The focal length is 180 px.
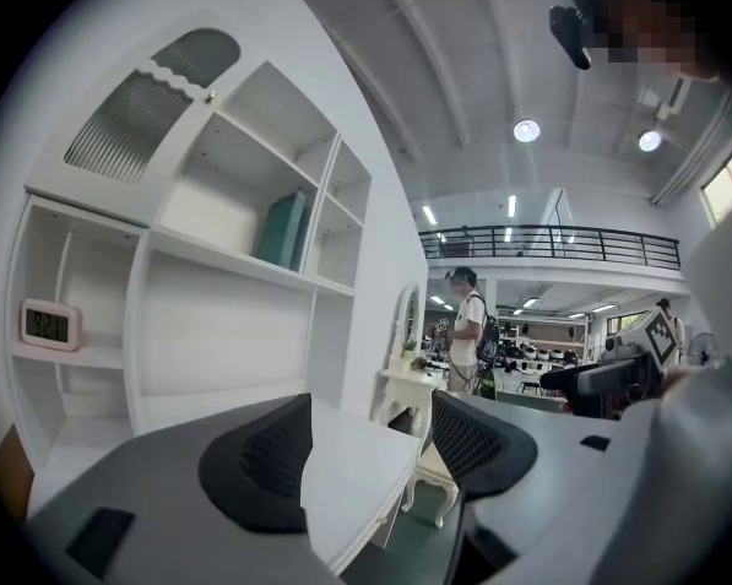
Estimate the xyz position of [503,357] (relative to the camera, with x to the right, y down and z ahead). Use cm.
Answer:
(292.2, 137.1, 323.3)

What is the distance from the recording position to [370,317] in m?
1.35

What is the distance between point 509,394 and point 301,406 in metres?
5.02

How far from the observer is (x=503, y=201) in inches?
157.94

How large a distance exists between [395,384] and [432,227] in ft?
16.26

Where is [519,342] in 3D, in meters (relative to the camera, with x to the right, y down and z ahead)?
(3.426, 1.102, 3.307)

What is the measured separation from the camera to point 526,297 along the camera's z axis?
4.25m

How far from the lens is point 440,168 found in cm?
409.6

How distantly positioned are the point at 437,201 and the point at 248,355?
5.52 m

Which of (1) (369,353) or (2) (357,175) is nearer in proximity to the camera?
(2) (357,175)

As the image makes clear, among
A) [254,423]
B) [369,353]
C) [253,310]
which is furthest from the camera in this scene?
[369,353]

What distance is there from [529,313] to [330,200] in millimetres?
6118

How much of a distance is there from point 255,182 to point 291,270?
0.36 metres

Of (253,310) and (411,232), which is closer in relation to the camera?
(253,310)

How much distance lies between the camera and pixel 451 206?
465.8 cm

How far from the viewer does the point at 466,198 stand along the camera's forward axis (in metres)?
4.37

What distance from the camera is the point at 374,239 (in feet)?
4.53

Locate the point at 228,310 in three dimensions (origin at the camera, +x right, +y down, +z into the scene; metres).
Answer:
(-0.514, 0.064, 0.607)

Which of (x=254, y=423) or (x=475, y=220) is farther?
(x=475, y=220)

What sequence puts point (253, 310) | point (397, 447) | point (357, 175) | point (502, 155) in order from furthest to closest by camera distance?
1. point (502, 155)
2. point (357, 175)
3. point (253, 310)
4. point (397, 447)

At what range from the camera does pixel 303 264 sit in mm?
568

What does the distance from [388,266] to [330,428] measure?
1.26m

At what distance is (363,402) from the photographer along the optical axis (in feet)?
4.22
